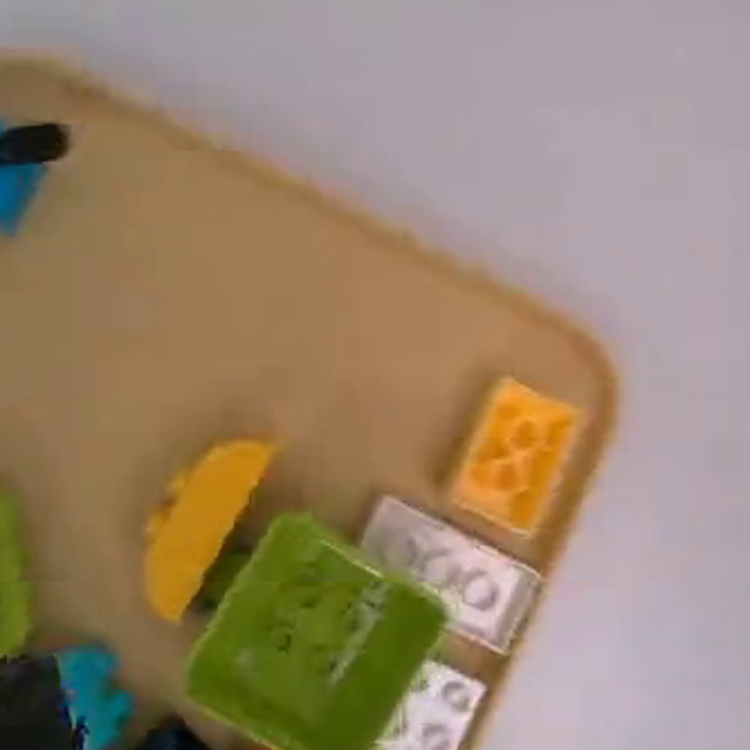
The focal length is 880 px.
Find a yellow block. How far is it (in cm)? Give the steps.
Pixel: (187, 533)
Endpoints: (148, 599), (238, 441)
Apparent size = sqrt((238 - 148)**2 + (599 - 441)**2) = 182 px
True size ~ 5.7 cm
Distance = focal length * true size / apparent size = 880 * 5.7 / 182 = 27.6 cm
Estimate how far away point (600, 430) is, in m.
0.34
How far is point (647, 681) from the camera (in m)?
0.34
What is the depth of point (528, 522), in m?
0.31
